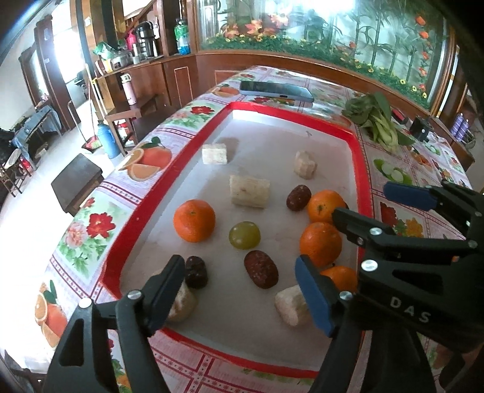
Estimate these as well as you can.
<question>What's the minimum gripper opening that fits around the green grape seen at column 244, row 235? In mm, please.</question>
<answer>About 25 millimeters.</answer>
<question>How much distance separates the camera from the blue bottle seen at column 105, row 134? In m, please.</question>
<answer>About 1.176 meters.</answer>
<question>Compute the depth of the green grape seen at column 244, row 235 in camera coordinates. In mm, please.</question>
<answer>About 144 millimeters.</answer>
